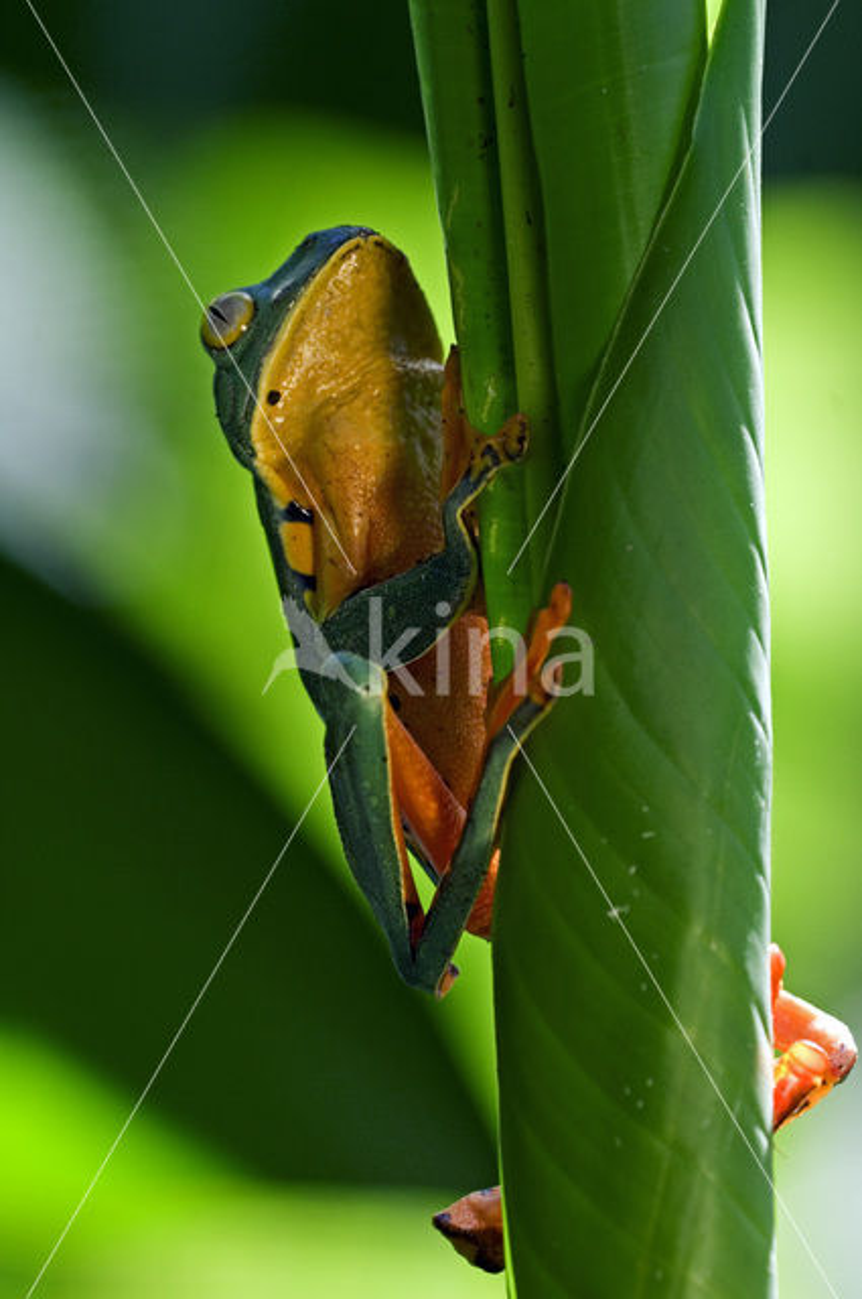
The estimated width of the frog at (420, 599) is 2.5 cm.
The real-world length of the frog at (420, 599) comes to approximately 9.3 cm.
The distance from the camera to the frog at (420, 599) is 19.0 cm.
